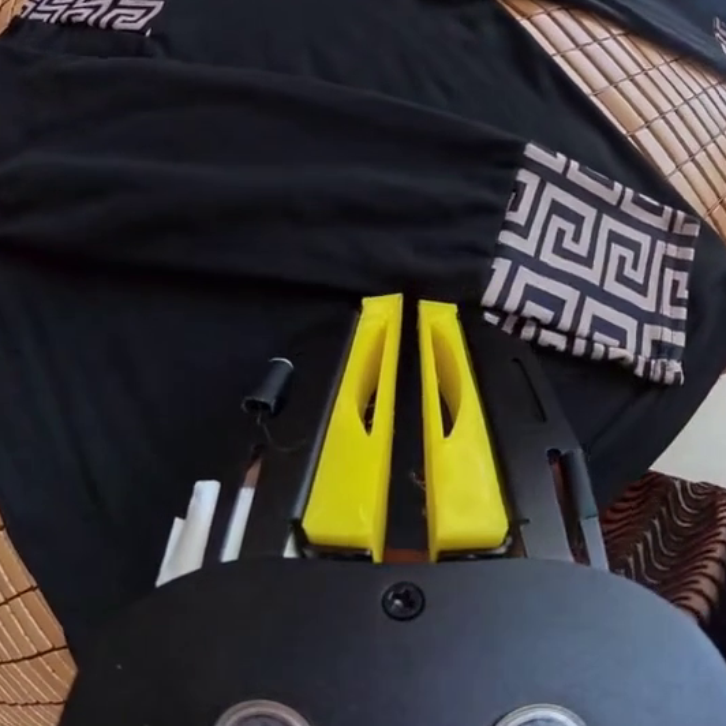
Compute the norm of the vector from the surface at (695, 7) to the surface at (118, 229). I need it in metres. Leave out the unit. 0.590
Please determine how far apart the surface at (643, 180) and the surface at (164, 523) are. I need it in metres. Leave out the unit. 0.334
how far away is the surface at (606, 459) from the camera in this shot
I need it in metres. Leave out the unit. 0.165
Find the real distance, not the image one, between the surface at (695, 113) and the surface at (606, 459). I need it in metres. Leave out the unit. 0.293
How far is the surface at (643, 180) from me, looking through this camera in metres? Leave out the unit. 0.180
Estimate the distance from the camera to the surface at (695, 7). I need it in metres. Leave out the unit. 0.192
How far is the surface at (695, 113) from me, looking through this camera in metres? Leave out the unit. 0.191
